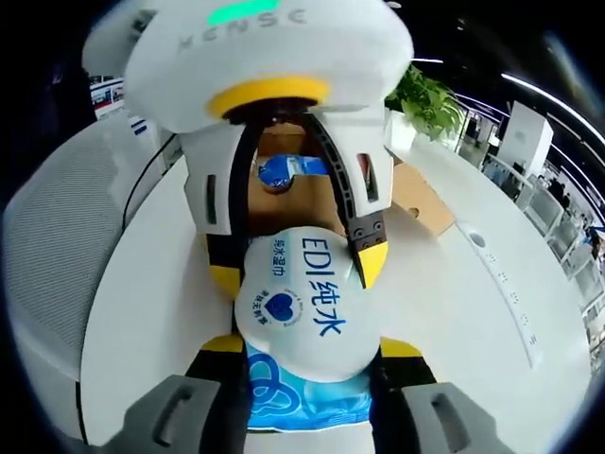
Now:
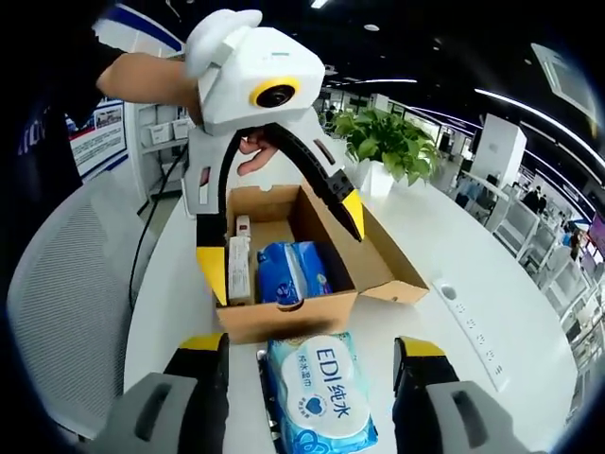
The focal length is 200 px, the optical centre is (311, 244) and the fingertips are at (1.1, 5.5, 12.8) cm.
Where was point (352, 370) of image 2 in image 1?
[350, 268]
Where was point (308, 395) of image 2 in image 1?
[275, 289]
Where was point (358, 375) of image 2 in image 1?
[359, 278]
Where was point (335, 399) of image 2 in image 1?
[319, 302]
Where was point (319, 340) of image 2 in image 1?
[310, 230]
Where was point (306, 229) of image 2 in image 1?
[314, 152]
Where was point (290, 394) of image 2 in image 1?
[248, 284]
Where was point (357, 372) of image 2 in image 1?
[358, 274]
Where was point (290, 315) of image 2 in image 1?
[278, 199]
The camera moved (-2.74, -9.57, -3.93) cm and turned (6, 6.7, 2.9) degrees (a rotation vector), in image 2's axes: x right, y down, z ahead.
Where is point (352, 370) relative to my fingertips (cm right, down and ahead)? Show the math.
In image 1: (350, 268)
Lens distortion: too large to triangulate
Depth by eye ≈ 16.6 cm
Right of the camera ≈ 4.0 cm
Down from the camera ≈ 12.4 cm
From the fingertips = (right, down, depth) − fingertips = (4.0, 12.4, 16.6) − (1.1, 5.5, 12.8) = (2.9, 6.9, 3.8) cm
Would closing now pinch that exact spot? no
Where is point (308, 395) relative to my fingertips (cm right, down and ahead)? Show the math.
In image 1: (275, 289)
Lens distortion: too large to triangulate
Depth by eye ≈ 13.8 cm
Right of the camera ≈ -0.2 cm
Down from the camera ≈ 13.3 cm
From the fingertips = (right, down, depth) − fingertips = (-0.2, 13.3, 13.8) − (1.1, 5.5, 12.8) = (-1.3, 7.8, 1.0) cm
Would closing now pinch that exact spot? no
